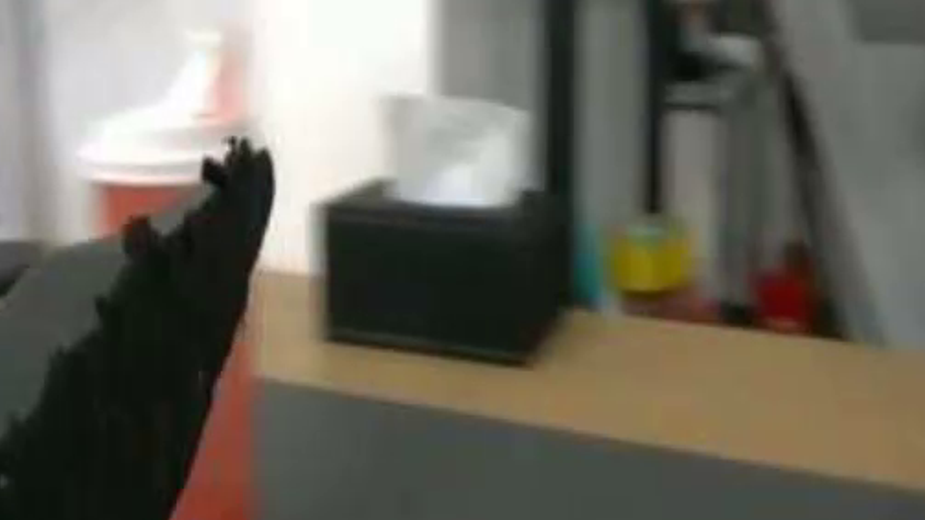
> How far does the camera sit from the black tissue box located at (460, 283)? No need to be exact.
about 78 cm
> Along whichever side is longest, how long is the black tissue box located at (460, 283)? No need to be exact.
about 22 cm
